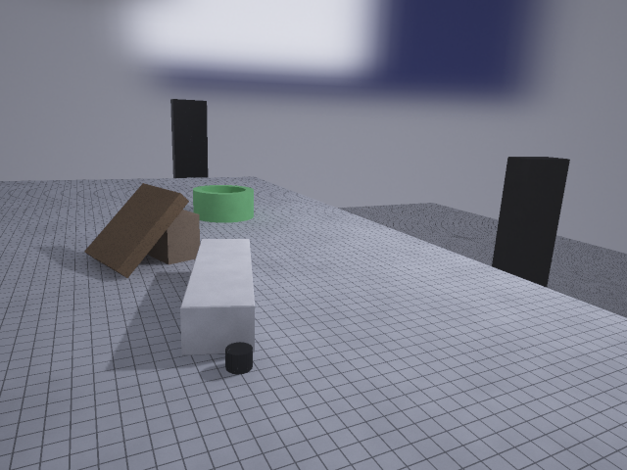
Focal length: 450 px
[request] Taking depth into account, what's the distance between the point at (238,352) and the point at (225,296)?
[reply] 5.0 cm
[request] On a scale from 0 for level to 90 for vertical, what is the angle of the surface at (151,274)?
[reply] 0°
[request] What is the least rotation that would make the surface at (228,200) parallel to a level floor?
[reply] 90°
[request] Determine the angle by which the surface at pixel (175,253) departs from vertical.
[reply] 0°
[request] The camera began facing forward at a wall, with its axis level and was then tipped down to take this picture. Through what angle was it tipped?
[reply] 14°
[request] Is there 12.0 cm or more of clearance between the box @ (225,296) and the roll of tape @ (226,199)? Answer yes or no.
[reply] Yes
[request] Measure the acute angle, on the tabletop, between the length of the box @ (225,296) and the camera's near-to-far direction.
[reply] 10°
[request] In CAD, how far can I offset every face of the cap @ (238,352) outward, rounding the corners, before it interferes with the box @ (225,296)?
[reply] 0.9 cm
